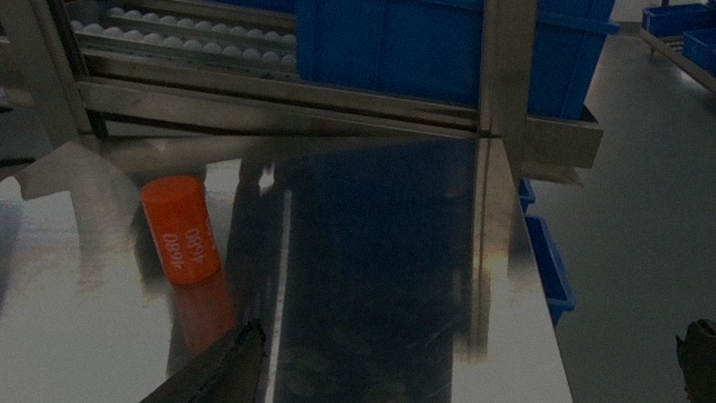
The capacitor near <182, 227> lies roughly 37.7 centimetres from the fingertips.
